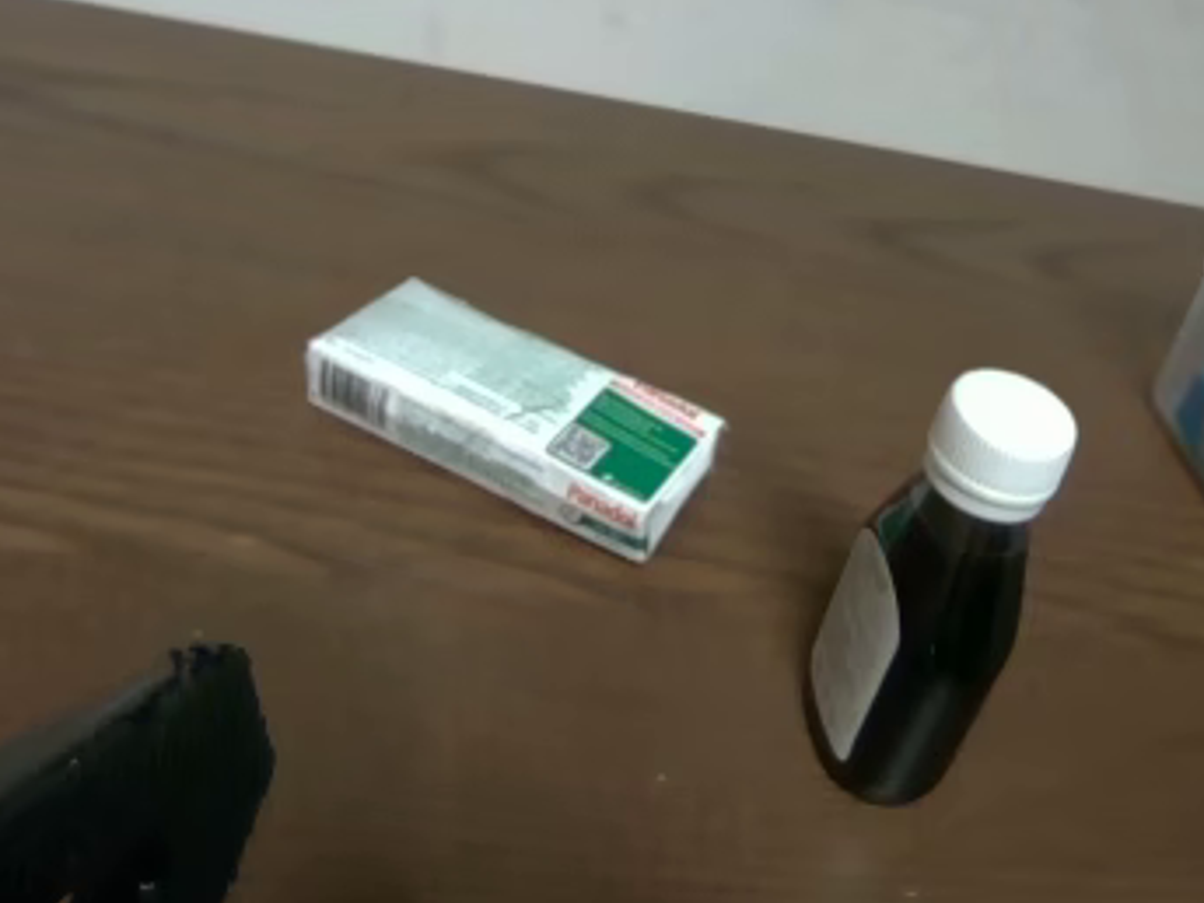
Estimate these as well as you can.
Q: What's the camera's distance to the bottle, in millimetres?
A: The bottle sits about 258 mm away.
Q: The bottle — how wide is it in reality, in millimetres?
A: About 44 mm across.
